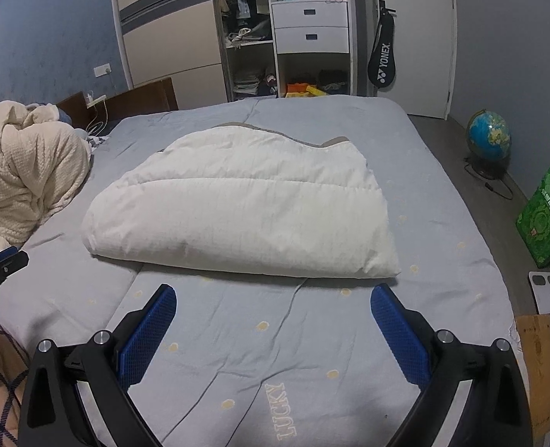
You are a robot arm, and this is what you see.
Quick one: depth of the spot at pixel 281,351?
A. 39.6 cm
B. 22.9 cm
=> B
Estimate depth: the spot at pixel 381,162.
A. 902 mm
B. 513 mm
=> B
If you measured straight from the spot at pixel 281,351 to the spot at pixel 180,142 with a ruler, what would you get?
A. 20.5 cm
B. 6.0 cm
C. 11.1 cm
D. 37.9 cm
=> D
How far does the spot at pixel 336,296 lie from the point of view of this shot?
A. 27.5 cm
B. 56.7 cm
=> A
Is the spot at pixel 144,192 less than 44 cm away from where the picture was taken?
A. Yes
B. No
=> A
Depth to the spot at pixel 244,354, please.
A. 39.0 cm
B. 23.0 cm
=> B
